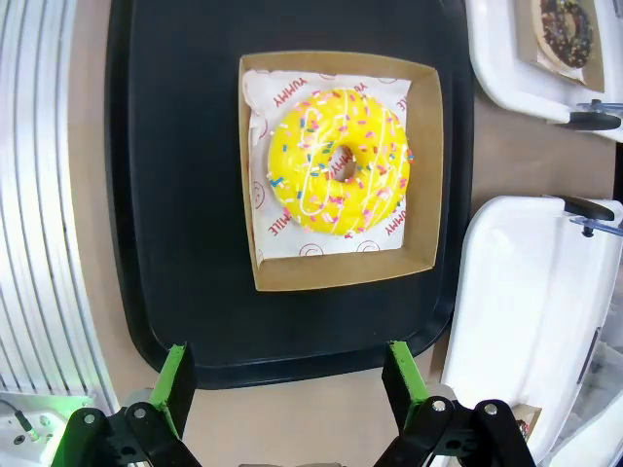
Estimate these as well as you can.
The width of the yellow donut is 3 inches.
